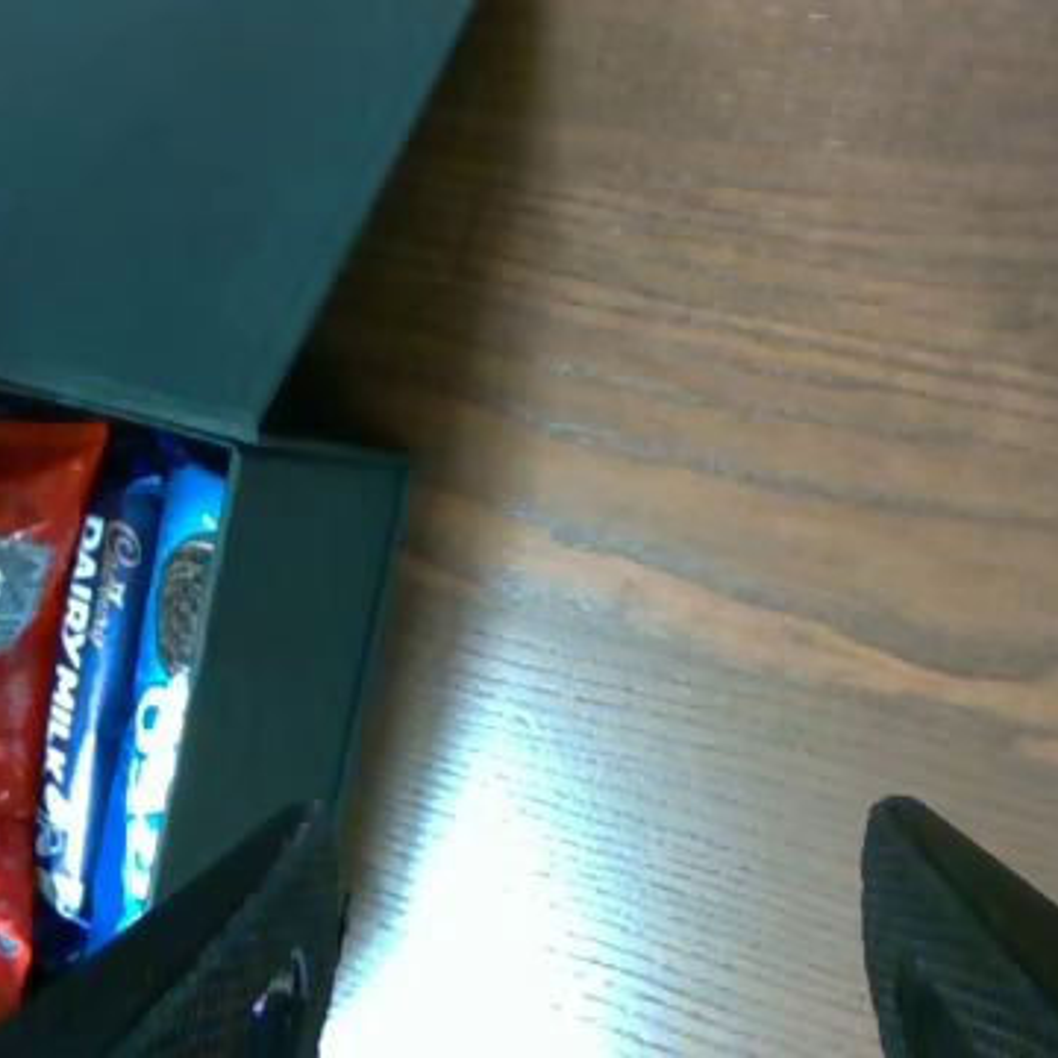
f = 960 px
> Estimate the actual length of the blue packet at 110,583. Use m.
around 0.136 m
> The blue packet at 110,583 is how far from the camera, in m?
around 0.244 m
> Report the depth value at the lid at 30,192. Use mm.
around 218 mm
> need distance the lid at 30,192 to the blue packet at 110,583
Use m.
around 0.095 m
